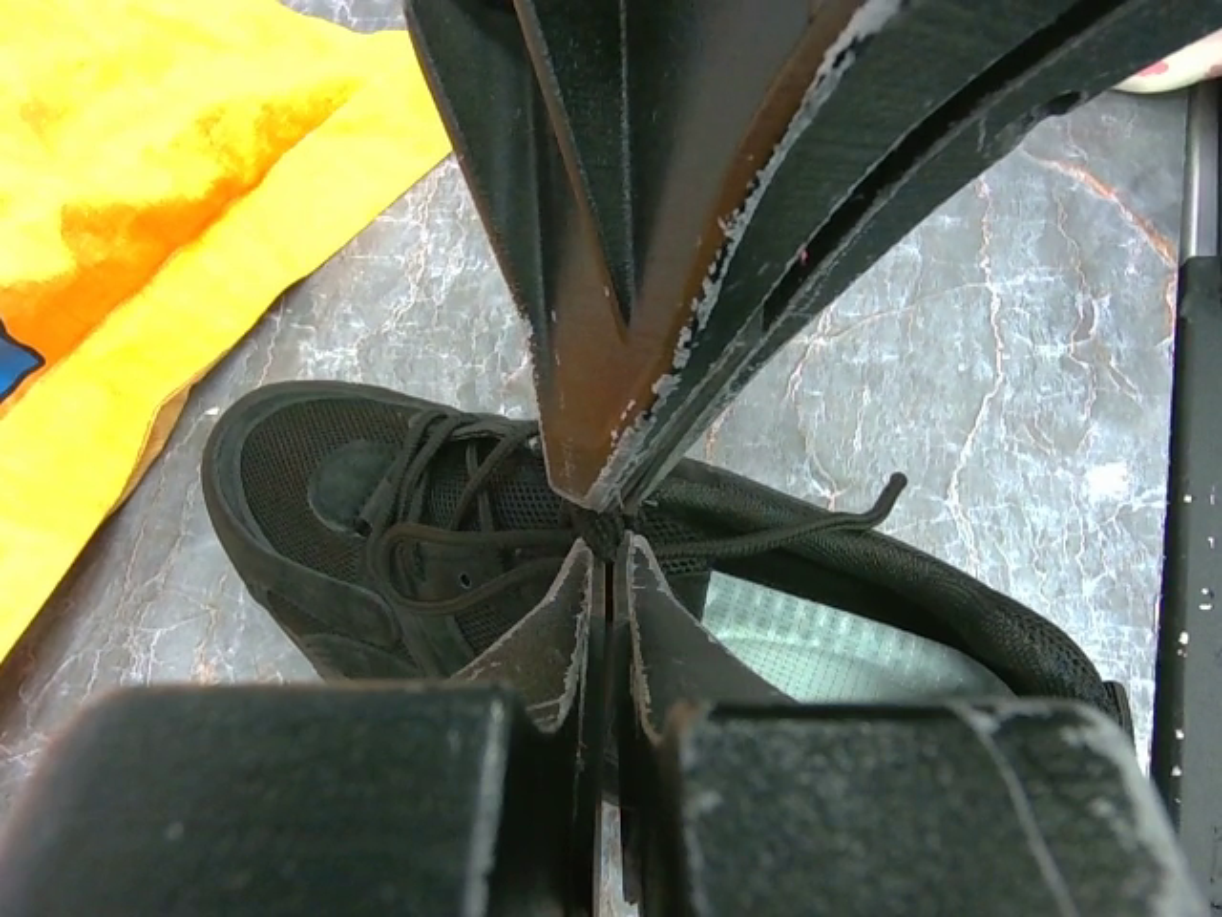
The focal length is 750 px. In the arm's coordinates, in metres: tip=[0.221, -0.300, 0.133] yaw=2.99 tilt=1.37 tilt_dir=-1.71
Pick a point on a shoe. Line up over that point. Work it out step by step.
Shoe: at (396, 526)
Going straight down, the gripper lands at: (613, 554)
Gap right in the image ≈ -0.062 m
Gap up in the image ≈ 0.025 m
Image right, in the arm's axes = (cos(yaw), sin(yaw)) = (cos(2.99), sin(2.99)) = (-0.989, 0.151)
Image up, in the arm's axes = (-sin(yaw), cos(yaw)) = (-0.151, -0.989)
Move = gap right × image right + gap up × image up = -0.062 × (-0.989, 0.151) + 0.025 × (-0.151, -0.989) = (0.058, -0.034) m
Target = tip + move = (0.221, -0.300) + (0.058, -0.034) = (0.279, -0.334) m
Distance to move = √(0.058² + (-0.034)²) = 0.067 m
Lined up already (within 0.02 m)? 0.067 ≥ 0.02, so no
